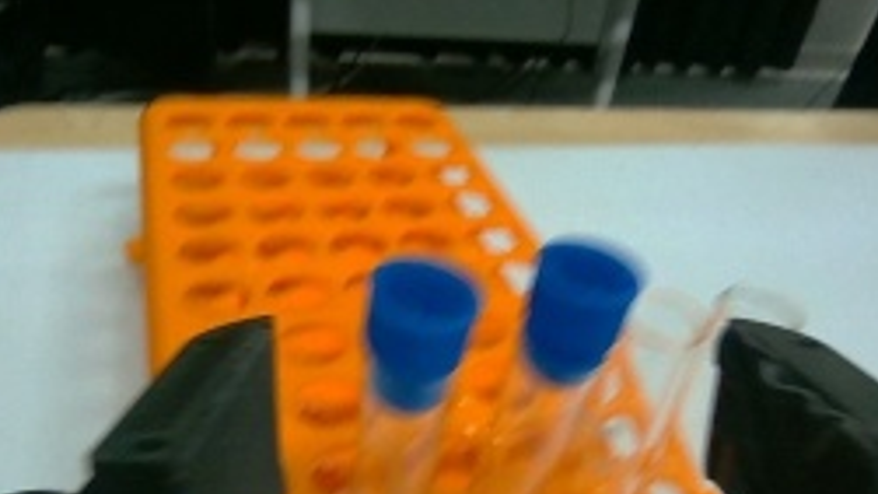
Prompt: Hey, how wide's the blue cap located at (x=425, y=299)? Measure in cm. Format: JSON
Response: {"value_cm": 1.4}

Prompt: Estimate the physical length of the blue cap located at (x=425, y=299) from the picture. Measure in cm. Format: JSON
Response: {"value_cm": 2.2}

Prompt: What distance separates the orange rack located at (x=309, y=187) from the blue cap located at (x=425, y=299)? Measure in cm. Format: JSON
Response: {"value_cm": 16.8}

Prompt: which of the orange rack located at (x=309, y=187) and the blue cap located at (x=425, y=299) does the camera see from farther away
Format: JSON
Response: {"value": "orange rack"}

